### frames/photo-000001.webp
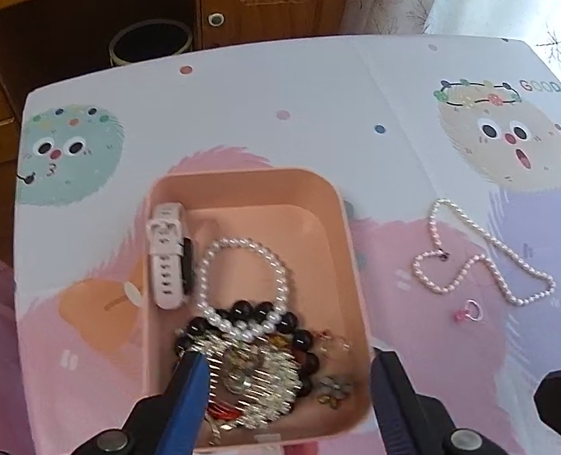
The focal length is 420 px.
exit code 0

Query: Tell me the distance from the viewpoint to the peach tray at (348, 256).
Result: About 263 mm
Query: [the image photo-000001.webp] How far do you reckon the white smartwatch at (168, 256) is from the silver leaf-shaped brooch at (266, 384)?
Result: About 96 mm
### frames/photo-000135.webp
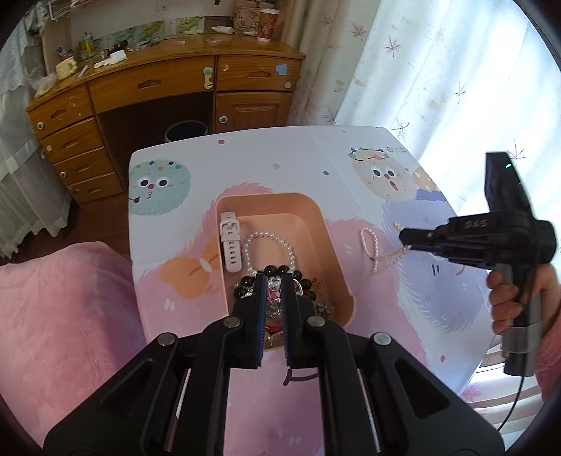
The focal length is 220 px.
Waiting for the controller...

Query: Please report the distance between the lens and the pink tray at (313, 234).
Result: About 287 mm
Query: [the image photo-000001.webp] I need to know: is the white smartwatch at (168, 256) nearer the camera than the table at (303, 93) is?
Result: Yes
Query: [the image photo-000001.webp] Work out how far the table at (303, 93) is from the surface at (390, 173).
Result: About 119 mm
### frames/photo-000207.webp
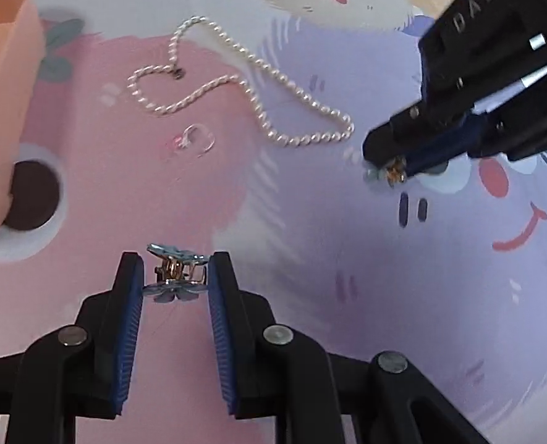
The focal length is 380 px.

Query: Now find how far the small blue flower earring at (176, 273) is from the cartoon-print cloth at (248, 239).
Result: About 72 mm
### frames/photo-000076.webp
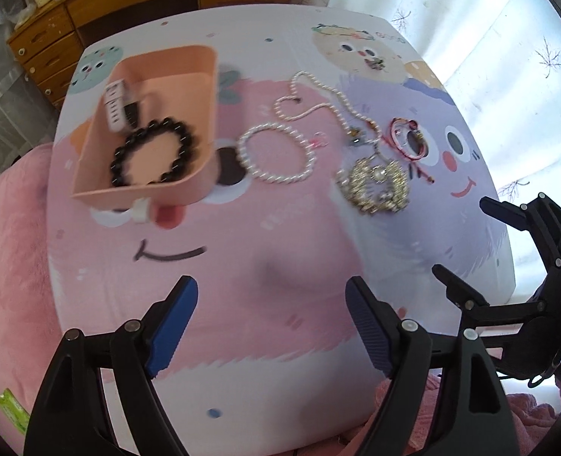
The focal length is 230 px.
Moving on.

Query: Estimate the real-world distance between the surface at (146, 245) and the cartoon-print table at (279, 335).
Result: About 147 mm
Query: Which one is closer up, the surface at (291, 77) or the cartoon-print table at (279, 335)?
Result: The cartoon-print table at (279, 335)
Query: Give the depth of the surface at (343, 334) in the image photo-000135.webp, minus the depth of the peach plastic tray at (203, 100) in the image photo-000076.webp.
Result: -153 mm
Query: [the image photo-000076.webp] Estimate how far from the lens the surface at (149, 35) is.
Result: About 238 mm
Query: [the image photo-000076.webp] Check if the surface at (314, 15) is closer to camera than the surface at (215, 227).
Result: No
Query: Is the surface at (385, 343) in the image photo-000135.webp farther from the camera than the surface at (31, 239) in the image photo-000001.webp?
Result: No
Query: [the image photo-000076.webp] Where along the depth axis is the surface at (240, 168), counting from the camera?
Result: About 218 mm
